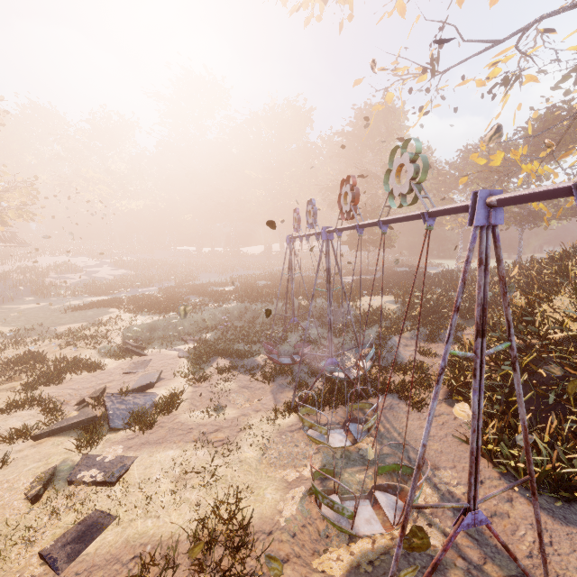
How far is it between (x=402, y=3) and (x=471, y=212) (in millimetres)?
20322

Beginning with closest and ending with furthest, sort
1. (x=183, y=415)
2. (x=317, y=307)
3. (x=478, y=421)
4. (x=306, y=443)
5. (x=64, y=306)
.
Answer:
(x=478, y=421) → (x=306, y=443) → (x=183, y=415) → (x=317, y=307) → (x=64, y=306)

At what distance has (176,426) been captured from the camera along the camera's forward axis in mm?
9516

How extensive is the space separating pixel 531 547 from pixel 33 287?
44.1 m

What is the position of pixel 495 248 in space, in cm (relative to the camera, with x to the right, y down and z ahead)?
(263, -51, 367)

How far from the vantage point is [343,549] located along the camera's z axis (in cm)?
592

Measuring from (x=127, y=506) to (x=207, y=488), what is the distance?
1.79m

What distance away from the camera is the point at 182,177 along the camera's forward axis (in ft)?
197

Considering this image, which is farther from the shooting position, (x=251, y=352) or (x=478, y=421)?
(x=251, y=352)

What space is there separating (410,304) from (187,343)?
50.2 ft

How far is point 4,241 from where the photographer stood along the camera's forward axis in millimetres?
34625

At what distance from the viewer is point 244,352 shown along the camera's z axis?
1551 centimetres

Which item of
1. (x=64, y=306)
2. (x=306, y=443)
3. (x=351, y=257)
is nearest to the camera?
(x=306, y=443)

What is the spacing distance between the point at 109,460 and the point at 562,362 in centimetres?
1299

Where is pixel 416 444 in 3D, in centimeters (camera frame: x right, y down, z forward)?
(368, 449, 827)

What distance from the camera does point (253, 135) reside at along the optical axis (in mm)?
62250

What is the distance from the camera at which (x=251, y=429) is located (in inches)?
360

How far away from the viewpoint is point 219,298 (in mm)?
26328

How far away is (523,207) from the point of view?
34.3 meters

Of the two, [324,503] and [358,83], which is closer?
[324,503]

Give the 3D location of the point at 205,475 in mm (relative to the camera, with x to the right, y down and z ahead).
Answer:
(-2137, 4795, 7395)

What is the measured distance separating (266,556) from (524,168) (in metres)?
21.0
